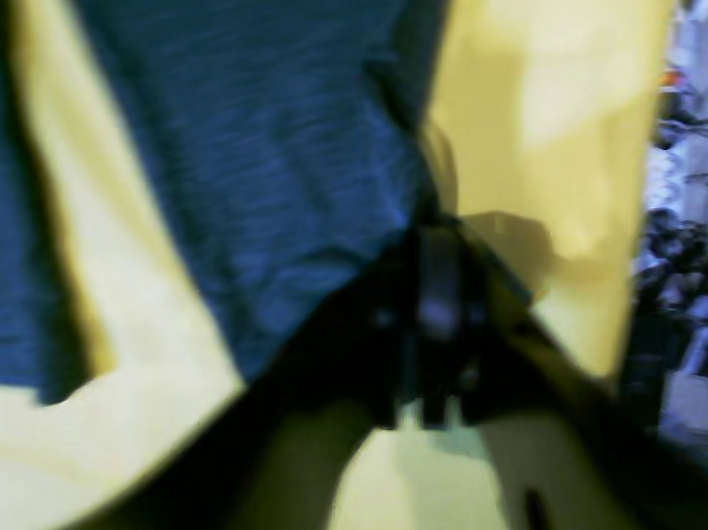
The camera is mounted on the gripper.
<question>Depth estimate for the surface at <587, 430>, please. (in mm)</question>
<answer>56 millimeters</answer>
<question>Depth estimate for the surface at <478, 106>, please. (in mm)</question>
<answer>109 millimeters</answer>
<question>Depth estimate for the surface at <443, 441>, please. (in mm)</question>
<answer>148 millimeters</answer>
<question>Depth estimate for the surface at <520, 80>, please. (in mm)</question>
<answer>103 millimeters</answer>
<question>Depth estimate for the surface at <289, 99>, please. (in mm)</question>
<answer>128 millimeters</answer>
